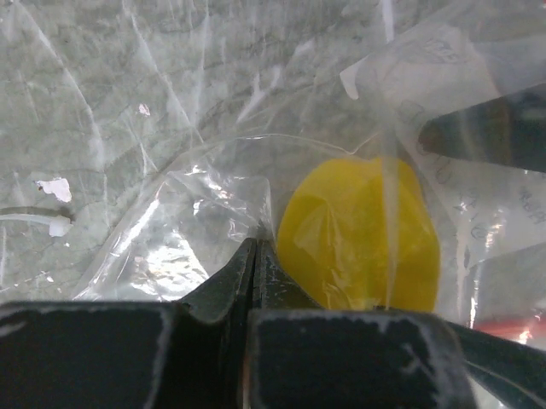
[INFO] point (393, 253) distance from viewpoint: 12.4 cm
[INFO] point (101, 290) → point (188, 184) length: 7.3 cm
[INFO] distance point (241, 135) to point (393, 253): 7.6 cm
